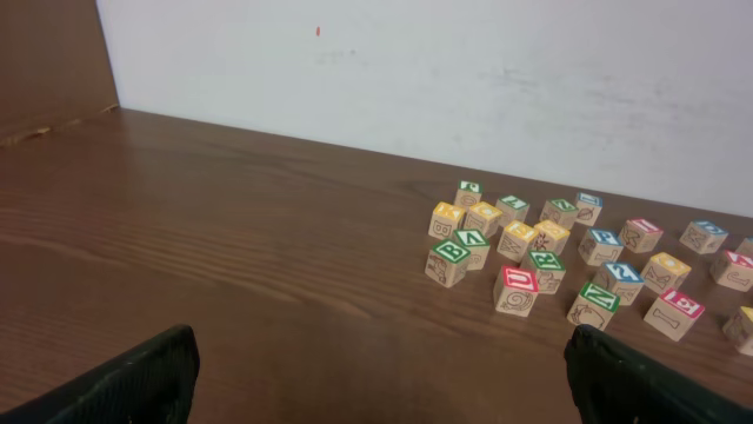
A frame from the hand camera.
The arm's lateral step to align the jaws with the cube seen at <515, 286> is 11.9 centimeters right.
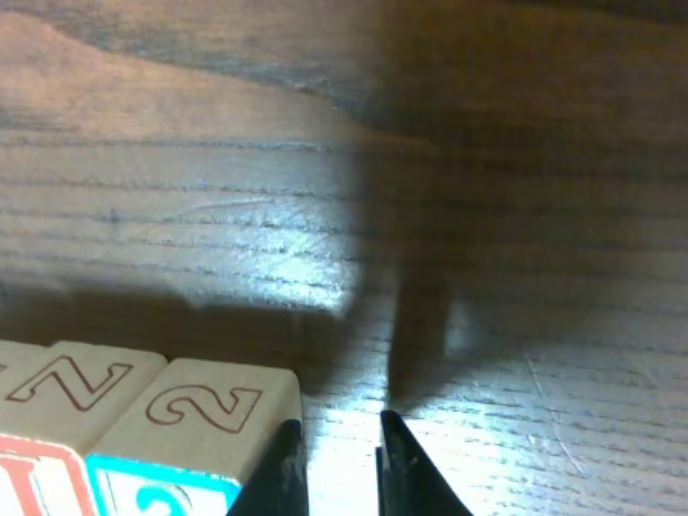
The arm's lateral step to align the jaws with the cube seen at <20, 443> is 5.4 centimeters left.
